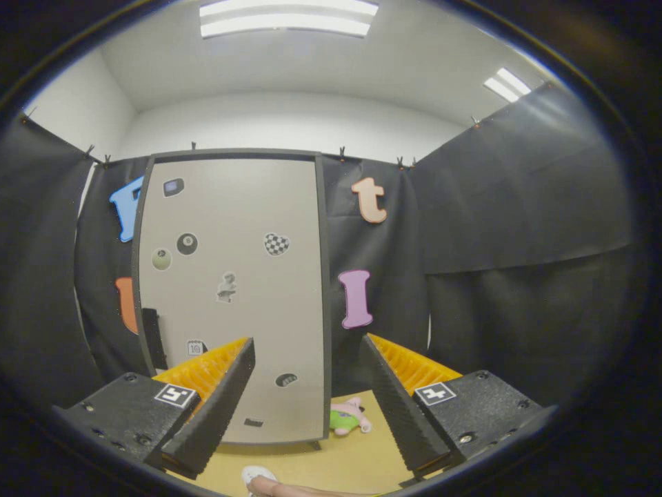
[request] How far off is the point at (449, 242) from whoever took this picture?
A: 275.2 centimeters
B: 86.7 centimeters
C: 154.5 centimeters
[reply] B
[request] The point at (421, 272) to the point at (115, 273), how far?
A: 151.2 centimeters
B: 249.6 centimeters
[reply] A
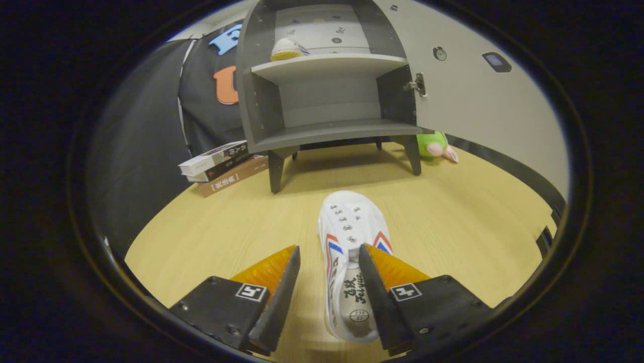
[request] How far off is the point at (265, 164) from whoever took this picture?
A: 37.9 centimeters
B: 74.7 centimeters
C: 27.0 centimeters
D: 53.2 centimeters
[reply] D
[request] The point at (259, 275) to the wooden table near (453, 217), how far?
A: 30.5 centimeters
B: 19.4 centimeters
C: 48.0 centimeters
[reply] A
